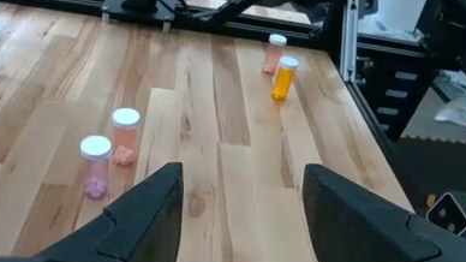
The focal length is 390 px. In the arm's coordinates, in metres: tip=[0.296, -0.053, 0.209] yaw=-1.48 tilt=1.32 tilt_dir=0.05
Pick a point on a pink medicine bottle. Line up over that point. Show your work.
Pink medicine bottle: pixel (96, 146)
Going straight down, the gripper lands: below the picture
Gap right in the picture ≈ -0.090 m
Gap up in the picture ≈ 0.189 m
Picture right, in the arm's axes = (cos(yaw), sin(yaw)) = (cos(-1.48), sin(-1.48)) = (0.091, -0.996)
Picture up, in the arm's axes = (-sin(yaw), cos(yaw)) = (0.996, 0.091)
Move = gap right * picture right + gap up * picture up = -0.090 * (0.091, -0.996) + 0.189 * (0.996, 0.091) = (0.180, 0.107) m
Goal = tip + move = (0.296, -0.053) + (0.180, 0.107) = (0.476, 0.054) m
Distance to move = sqrt(0.180^2 + 0.107^2) = 0.209 m
Lined up already (within 0.02 m)? 0.209 >= 0.02, so no
